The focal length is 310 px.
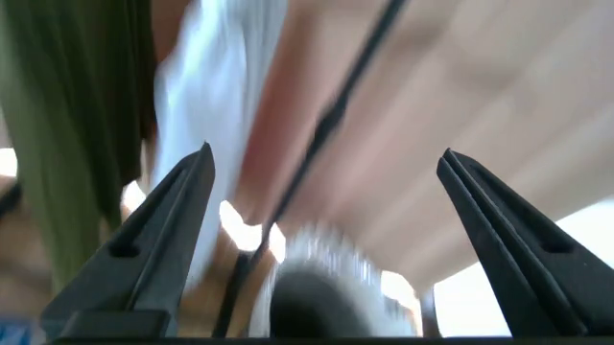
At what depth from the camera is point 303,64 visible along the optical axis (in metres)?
0.71
